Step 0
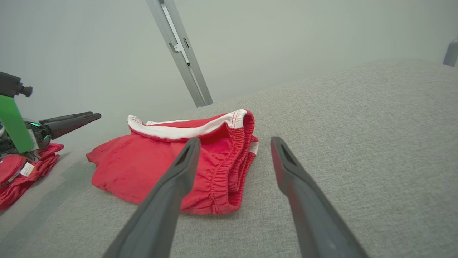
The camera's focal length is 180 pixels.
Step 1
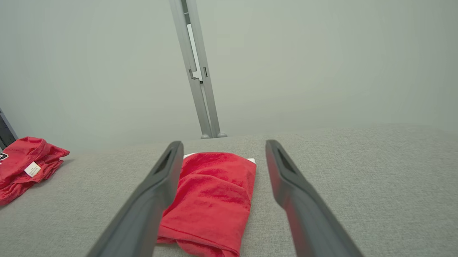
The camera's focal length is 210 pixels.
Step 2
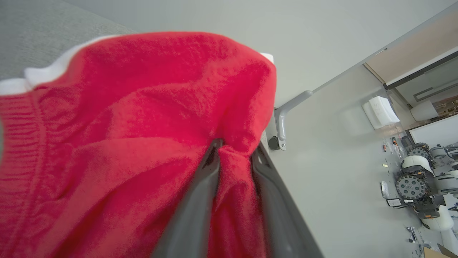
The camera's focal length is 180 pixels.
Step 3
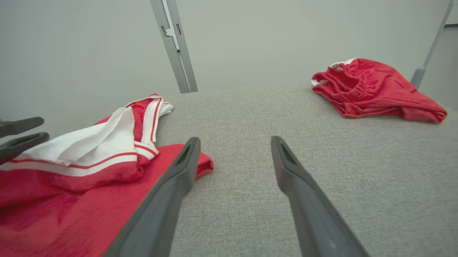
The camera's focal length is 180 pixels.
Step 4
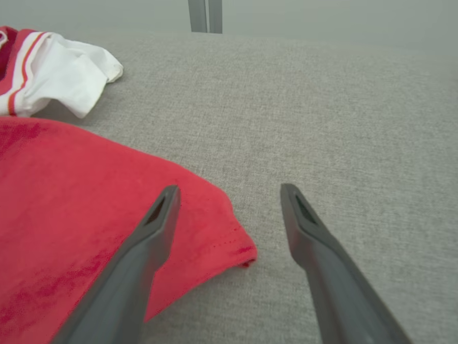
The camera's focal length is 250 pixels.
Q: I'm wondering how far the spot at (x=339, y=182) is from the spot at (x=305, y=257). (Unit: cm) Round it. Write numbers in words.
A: Eight centimetres
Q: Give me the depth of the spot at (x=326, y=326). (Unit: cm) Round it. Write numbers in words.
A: Seven centimetres
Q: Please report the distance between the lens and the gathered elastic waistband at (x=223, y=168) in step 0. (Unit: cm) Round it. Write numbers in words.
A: Eighteen centimetres
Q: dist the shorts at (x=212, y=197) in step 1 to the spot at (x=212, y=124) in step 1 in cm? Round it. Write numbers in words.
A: Fifty-eight centimetres
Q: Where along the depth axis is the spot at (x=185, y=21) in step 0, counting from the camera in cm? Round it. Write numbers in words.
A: Fifty-eight centimetres
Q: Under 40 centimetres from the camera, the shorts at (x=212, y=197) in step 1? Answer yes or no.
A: Yes
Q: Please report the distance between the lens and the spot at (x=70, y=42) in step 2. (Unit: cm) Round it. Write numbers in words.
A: Fifteen centimetres
